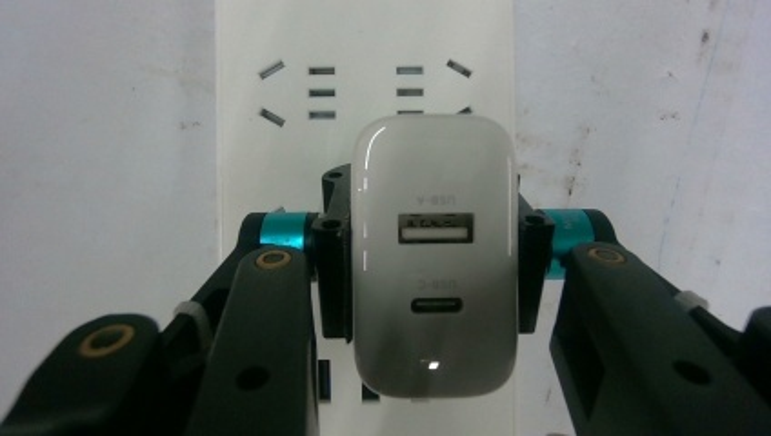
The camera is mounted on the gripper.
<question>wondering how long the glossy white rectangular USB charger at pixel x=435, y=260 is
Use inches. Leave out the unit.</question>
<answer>2.1</answer>
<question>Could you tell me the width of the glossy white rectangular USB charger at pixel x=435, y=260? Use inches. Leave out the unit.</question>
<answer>1.2</answer>
